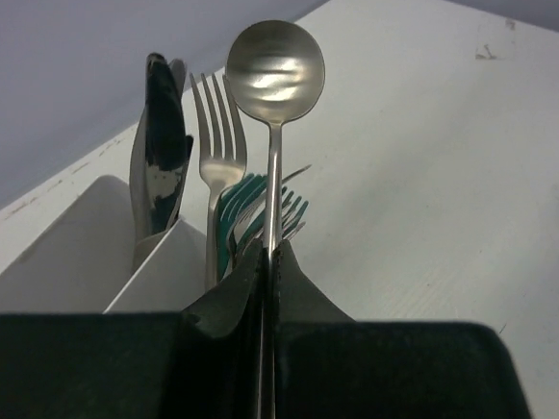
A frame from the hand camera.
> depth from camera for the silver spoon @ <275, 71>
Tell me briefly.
5.4 inches.
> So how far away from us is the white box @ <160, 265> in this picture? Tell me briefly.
It's 8.2 inches away.
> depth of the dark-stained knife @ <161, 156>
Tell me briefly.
I'd say 7.7 inches.
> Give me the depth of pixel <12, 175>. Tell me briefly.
That's 16.6 inches.
